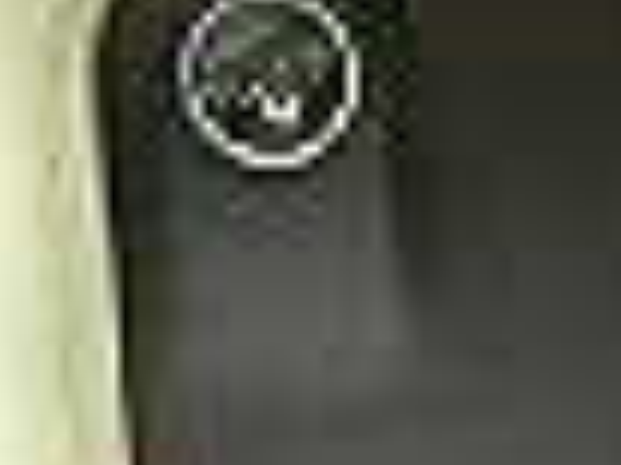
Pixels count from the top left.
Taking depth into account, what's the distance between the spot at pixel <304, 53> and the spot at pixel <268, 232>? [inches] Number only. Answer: 2
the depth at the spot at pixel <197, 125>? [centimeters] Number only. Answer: 34
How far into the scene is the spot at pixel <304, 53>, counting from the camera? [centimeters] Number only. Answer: 33
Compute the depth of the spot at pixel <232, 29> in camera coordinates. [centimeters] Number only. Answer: 33
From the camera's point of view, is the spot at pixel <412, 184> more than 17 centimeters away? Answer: Yes.
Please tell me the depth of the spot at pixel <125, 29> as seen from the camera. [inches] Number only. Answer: 13
